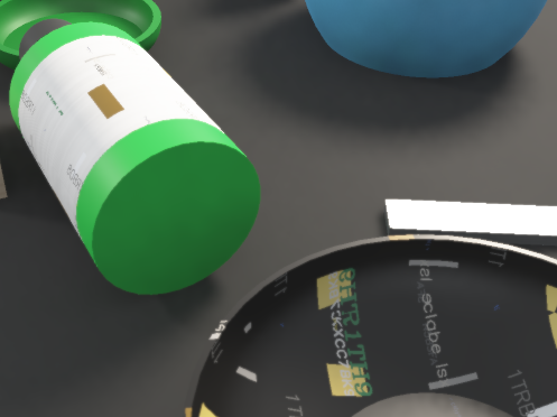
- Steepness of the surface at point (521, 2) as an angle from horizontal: 86°
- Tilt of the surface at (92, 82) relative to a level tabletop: 17°
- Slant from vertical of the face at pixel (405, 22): 9°
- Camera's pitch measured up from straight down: 51°
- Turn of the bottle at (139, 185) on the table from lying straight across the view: 59°
